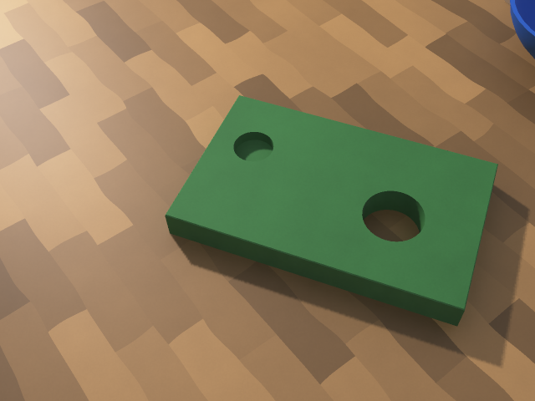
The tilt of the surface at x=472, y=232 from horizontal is 0 deg.
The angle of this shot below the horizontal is 52 deg.
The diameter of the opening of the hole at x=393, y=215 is 0.03 m.
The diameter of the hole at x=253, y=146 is 0.02 m.
